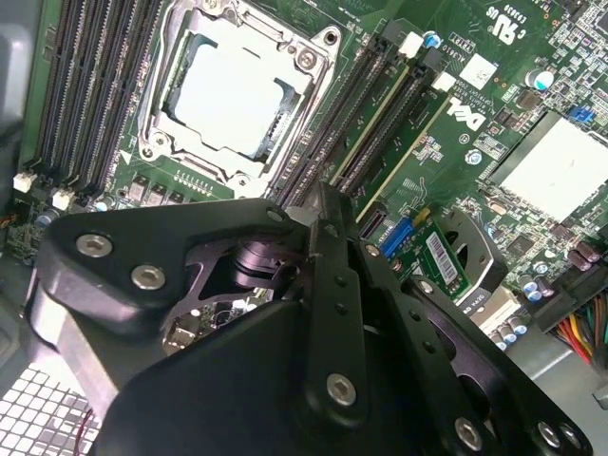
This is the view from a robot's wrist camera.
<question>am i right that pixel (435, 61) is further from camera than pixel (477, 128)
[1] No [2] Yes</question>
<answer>1</answer>
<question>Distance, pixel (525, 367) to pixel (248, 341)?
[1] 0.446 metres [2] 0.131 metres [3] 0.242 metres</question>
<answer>3</answer>
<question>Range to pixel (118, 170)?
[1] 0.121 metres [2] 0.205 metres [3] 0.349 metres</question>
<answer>2</answer>
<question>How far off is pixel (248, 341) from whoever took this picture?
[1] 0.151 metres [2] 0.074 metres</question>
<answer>2</answer>
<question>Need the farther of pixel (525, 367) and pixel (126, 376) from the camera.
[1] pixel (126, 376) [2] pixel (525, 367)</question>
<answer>2</answer>
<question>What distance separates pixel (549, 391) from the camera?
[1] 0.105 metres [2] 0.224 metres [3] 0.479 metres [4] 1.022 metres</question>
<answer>2</answer>
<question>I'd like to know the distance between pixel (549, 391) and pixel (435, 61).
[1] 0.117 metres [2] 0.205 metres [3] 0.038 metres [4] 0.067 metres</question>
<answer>2</answer>
